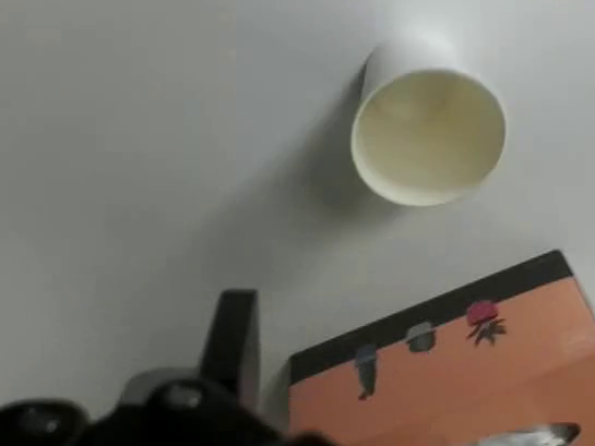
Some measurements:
Please compare the surface at (122, 37) and the surface at (15, 321) and say which is nearer to the camera.

the surface at (122, 37)

What distance separates the surface at (550, 282) from the surface at (122, 37)?

34.5 cm

Depth reading at the surface at (457, 100)?

51.0 cm

what depth is the surface at (550, 282) at

57.7 cm

Report the depth value at the surface at (205, 318).

65.2 cm

What's the depth to the surface at (230, 200)?

59.5 cm

The surface at (15, 321) is how far from the surface at (135, 248)?

12.6 cm

